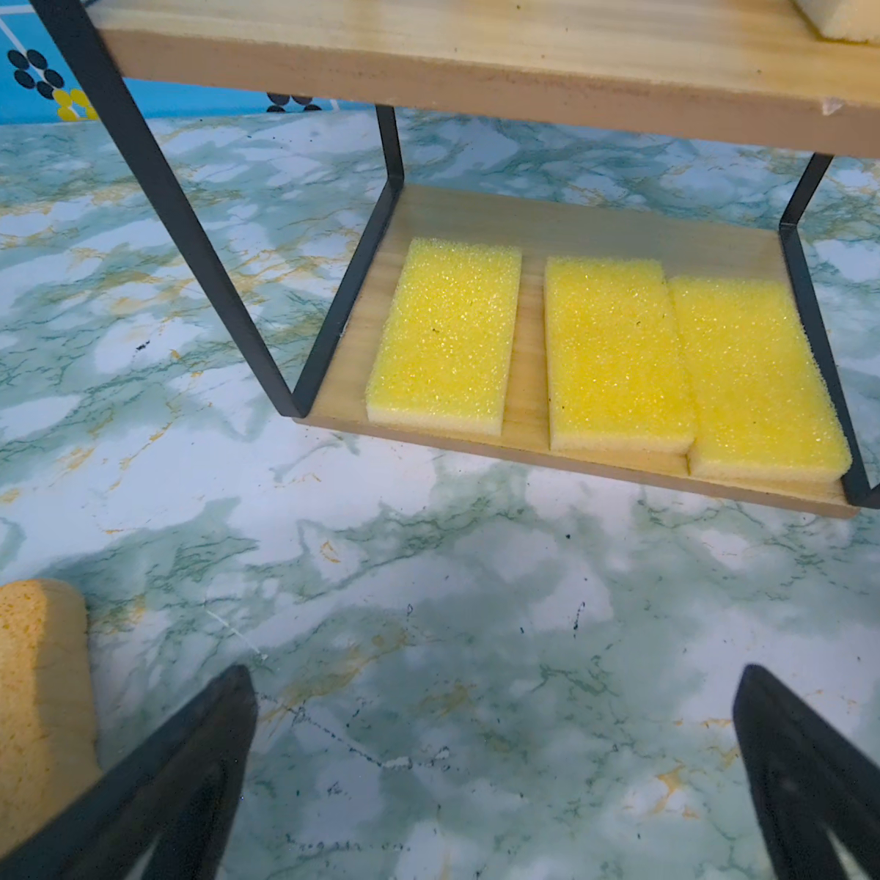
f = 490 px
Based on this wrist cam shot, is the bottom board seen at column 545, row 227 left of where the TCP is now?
No
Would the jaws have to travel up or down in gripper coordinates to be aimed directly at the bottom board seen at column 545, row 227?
In the gripper's own frame, pointing straight at the bottom board seen at column 545, row 227 requires the gripper to move up.
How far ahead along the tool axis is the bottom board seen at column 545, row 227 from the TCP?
301 mm along the approach axis.
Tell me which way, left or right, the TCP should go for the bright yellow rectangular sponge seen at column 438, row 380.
It's left for the bright yellow rectangular sponge seen at column 438, row 380.
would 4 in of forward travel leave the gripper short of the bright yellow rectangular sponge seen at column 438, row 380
Yes
